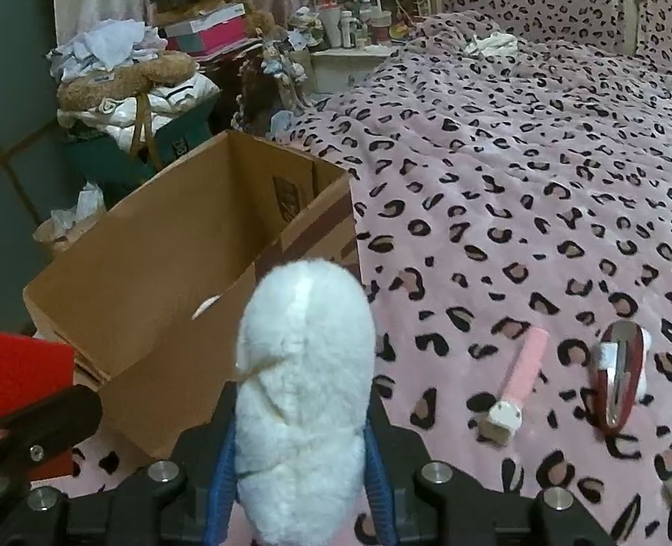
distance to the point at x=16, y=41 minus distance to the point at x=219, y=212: 17.2 inches
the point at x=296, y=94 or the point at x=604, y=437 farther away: the point at x=296, y=94
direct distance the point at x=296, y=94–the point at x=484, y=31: 31.1 inches
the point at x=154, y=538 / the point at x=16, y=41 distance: 56.2 inches
